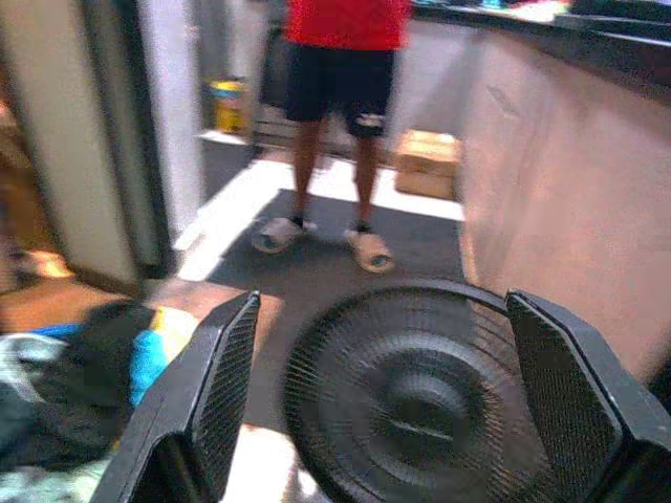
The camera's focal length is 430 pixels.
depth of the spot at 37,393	16 inches
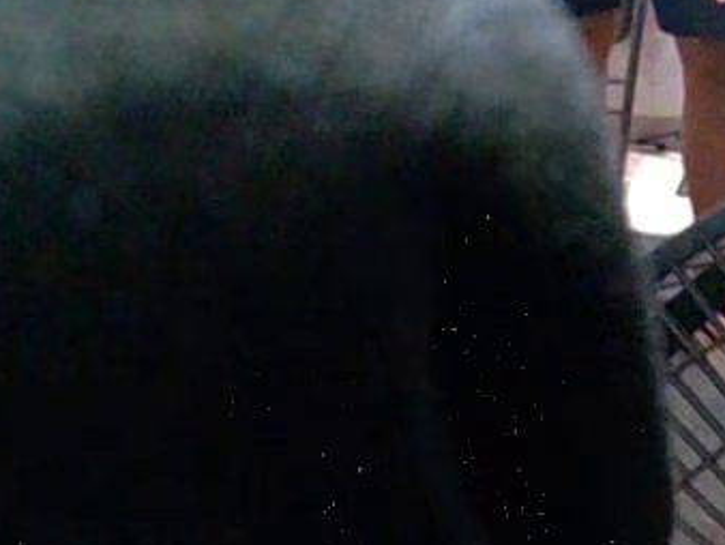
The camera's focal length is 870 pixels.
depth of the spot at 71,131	2 inches
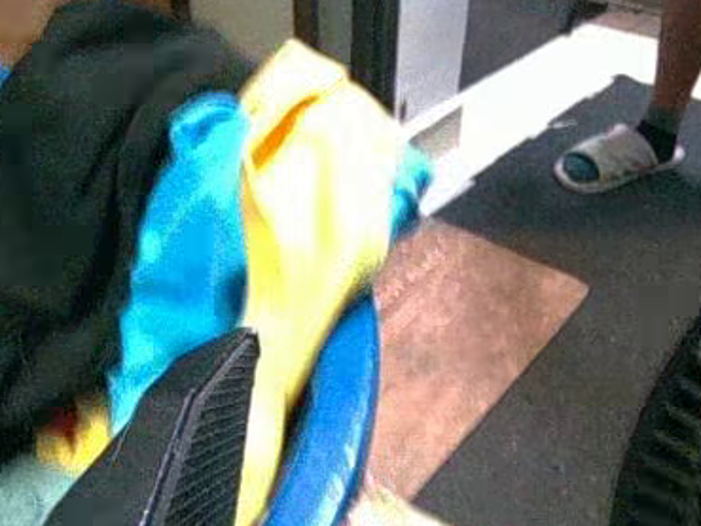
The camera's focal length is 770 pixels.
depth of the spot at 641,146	49 inches
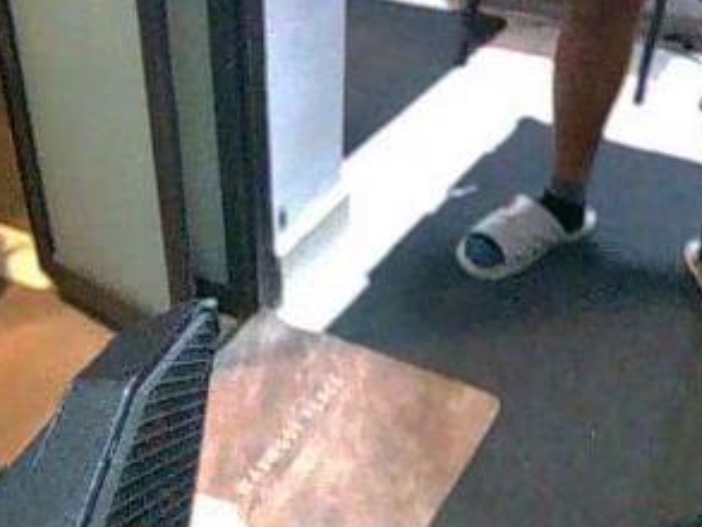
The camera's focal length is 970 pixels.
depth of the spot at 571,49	53 inches
